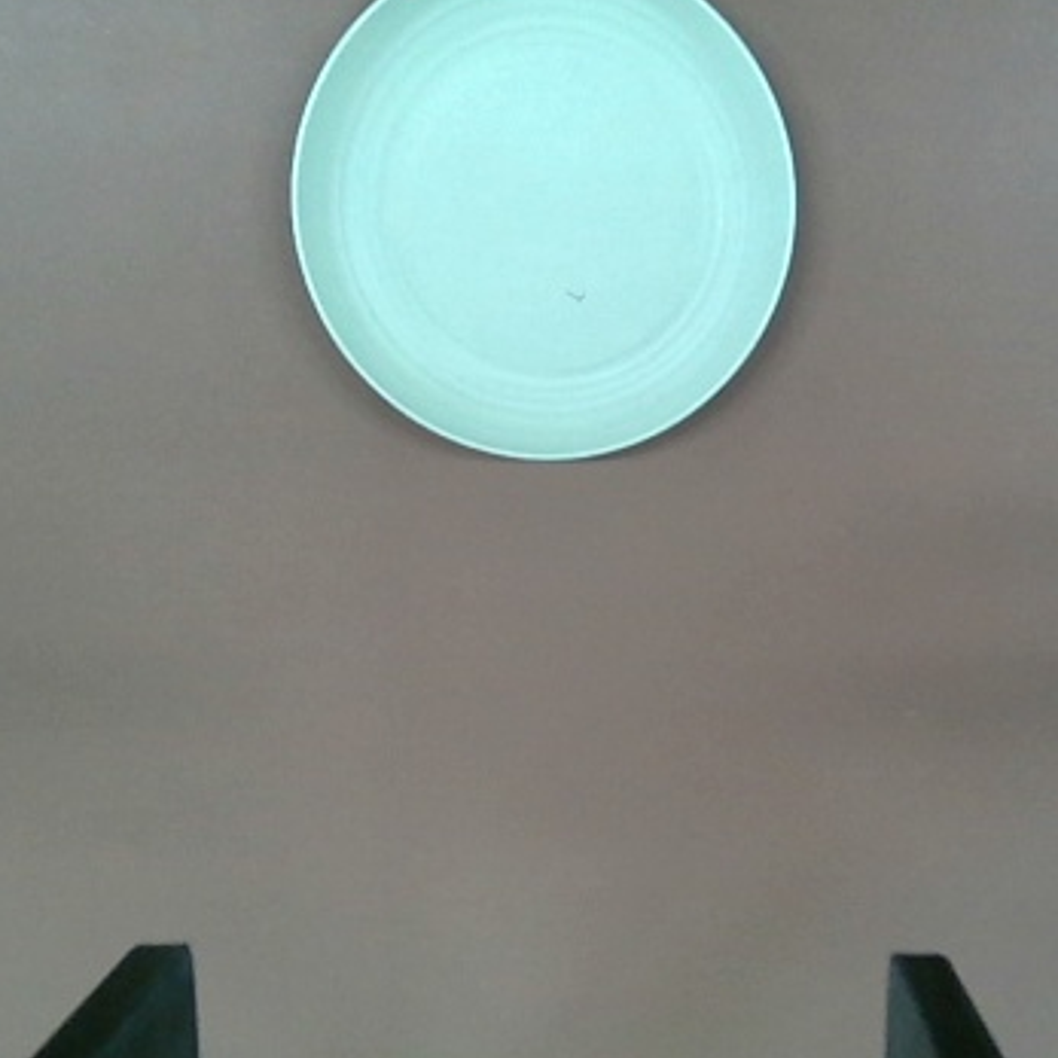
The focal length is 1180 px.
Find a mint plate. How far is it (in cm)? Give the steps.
Position in the image: (547, 196)
Endpoints: (291, 199), (797, 199)
Size in the image = 797 - 291 = 506 px
Actual size: about 22.8 cm
Distance = focal length * actual size / size in the image = 1180 * 22.8 / 506 = 53.2 cm
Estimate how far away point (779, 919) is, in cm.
64.4
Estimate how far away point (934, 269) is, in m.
0.556
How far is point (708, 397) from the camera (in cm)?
55.1
